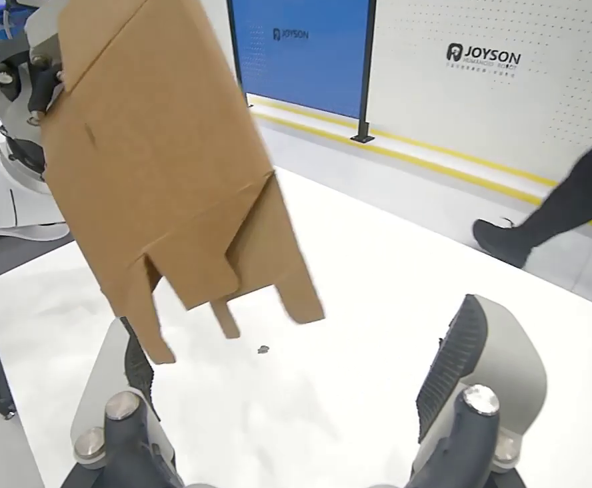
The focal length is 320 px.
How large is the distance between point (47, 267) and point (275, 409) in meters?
0.436

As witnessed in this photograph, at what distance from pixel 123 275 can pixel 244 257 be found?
3.24 inches

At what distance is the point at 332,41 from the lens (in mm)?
2243

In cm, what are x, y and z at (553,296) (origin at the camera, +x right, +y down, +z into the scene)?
(35.3, 7.4, 42.0)

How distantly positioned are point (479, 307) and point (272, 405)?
0.292m

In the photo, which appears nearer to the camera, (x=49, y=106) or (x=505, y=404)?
(x=505, y=404)

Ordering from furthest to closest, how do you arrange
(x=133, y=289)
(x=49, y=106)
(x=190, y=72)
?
(x=49, y=106) → (x=133, y=289) → (x=190, y=72)

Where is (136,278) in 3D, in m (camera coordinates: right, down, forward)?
(-0.089, 0.021, 0.177)

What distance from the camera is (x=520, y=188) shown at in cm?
176.4

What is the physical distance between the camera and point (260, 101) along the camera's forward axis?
2.924 m

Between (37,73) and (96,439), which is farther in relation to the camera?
(37,73)

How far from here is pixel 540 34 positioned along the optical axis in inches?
58.61

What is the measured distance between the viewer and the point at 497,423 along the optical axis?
65 millimetres

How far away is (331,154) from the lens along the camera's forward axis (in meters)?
2.321

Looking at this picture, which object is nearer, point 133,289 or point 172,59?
point 172,59

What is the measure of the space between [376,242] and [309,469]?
0.351 m

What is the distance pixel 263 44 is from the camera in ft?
8.538

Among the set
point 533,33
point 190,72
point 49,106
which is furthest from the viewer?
point 533,33

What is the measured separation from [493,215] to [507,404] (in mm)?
1864

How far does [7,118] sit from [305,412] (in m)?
0.342

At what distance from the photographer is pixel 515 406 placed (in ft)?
0.236

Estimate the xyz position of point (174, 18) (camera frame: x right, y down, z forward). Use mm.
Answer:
(-47, -85, 129)

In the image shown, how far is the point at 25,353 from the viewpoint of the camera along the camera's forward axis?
0.380m
